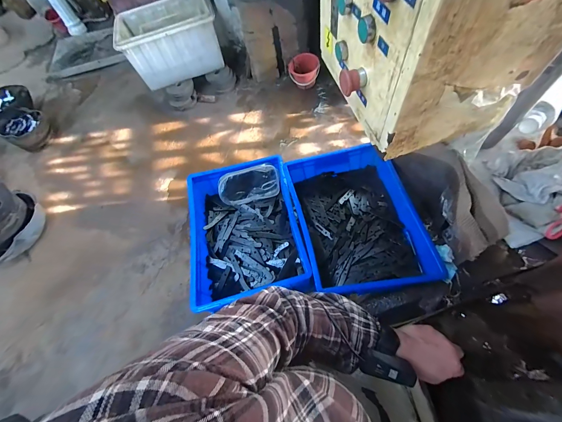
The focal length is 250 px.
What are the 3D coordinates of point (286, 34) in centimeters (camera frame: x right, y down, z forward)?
(3.7, -122.9, 176.8)

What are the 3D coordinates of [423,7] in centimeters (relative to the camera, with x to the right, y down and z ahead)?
(12.7, -18.2, 22.6)

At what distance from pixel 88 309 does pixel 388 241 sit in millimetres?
1588

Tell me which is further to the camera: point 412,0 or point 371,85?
point 371,85

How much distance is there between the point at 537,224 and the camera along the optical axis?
433 millimetres

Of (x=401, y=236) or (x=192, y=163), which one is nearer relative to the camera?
(x=401, y=236)

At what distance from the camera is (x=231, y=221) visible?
2.524ft

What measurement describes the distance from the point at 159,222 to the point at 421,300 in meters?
1.50

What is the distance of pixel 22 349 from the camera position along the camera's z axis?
1382 mm

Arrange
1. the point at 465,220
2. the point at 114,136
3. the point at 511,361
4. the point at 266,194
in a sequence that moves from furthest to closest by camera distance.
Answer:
the point at 114,136, the point at 266,194, the point at 511,361, the point at 465,220

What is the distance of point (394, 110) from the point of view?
33.0cm

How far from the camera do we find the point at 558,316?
0.38m

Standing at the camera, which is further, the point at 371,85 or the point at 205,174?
the point at 205,174

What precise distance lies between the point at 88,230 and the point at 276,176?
1.44 m

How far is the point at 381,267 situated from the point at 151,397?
614 millimetres

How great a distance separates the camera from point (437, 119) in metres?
0.35

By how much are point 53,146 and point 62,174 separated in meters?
0.49

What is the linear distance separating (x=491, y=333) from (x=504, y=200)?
1.159 feet

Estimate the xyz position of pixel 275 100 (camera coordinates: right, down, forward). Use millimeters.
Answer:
(-47, -898, 2062)

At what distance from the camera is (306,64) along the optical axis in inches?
73.11

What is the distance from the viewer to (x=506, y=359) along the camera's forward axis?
57.8 cm

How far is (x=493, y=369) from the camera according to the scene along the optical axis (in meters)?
0.57

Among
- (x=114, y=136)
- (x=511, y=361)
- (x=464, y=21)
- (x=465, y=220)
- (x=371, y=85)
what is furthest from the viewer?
(x=114, y=136)
